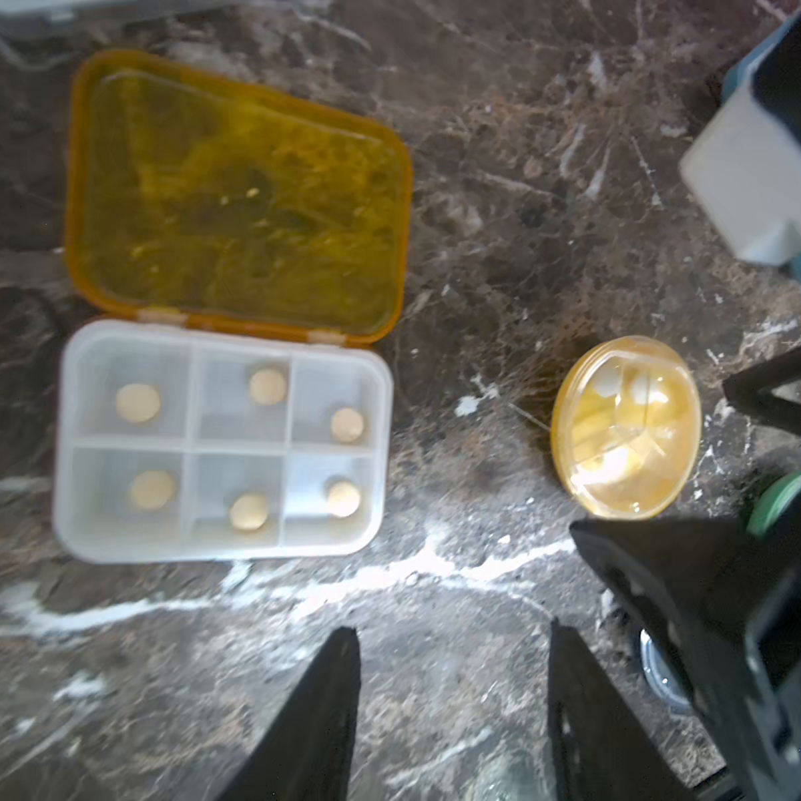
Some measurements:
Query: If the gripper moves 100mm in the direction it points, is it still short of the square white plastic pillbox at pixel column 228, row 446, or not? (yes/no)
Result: no
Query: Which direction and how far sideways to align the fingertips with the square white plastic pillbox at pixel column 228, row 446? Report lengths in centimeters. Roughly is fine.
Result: left: 8cm
